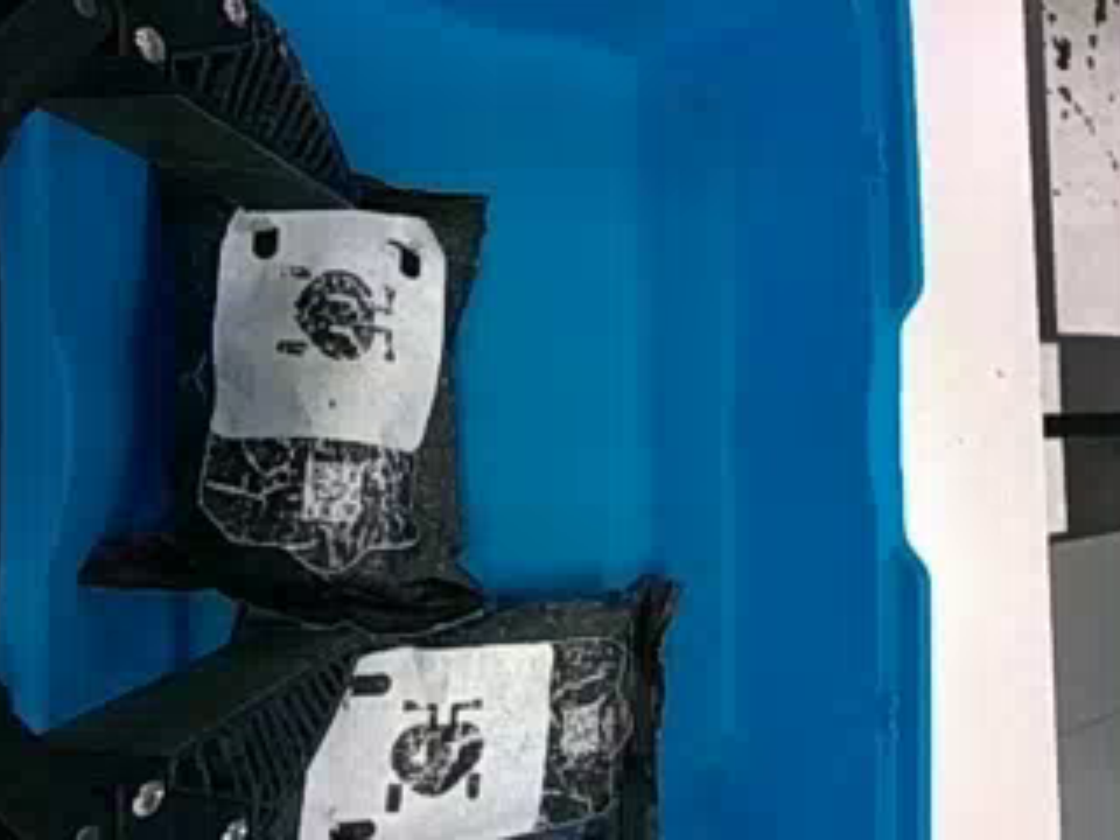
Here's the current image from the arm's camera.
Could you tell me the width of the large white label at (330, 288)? 5.4 centimeters
